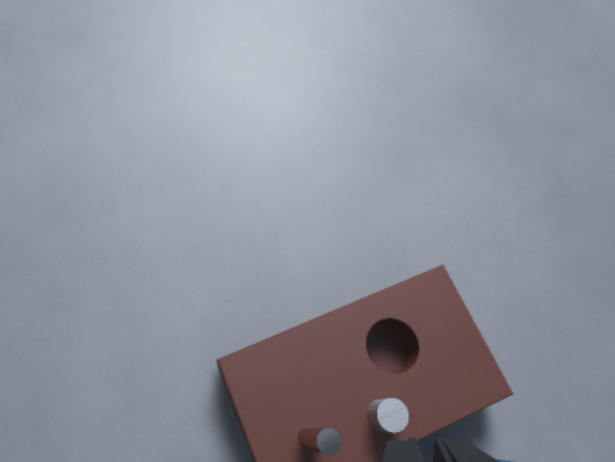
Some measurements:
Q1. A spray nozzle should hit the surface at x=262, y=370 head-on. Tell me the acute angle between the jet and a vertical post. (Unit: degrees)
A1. 0°

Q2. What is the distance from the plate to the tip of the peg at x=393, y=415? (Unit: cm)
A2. 1.1 cm

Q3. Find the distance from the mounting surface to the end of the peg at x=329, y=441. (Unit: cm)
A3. 3.2 cm

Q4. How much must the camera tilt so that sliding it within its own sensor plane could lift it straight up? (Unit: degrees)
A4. 69°

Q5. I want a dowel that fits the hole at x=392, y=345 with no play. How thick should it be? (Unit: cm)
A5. 1.7 cm

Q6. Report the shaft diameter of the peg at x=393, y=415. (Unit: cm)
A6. 0.9 cm

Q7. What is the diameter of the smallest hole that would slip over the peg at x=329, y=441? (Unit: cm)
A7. 0.6 cm

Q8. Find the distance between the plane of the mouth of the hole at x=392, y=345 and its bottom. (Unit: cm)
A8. 1.3 cm

